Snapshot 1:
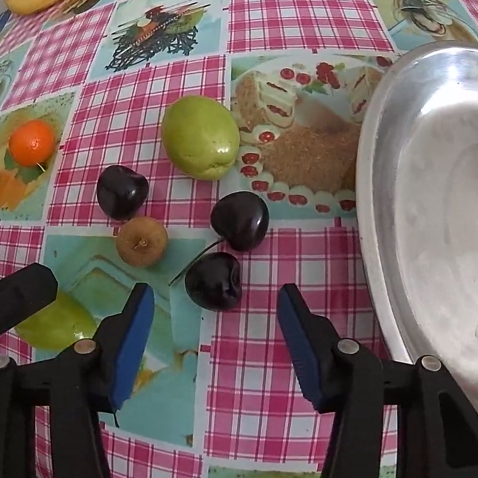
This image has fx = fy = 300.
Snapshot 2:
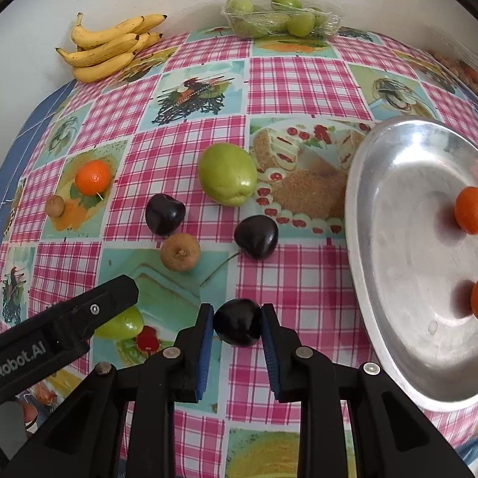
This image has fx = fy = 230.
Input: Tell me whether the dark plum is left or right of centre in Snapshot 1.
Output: left
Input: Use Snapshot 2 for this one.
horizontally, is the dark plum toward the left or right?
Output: left
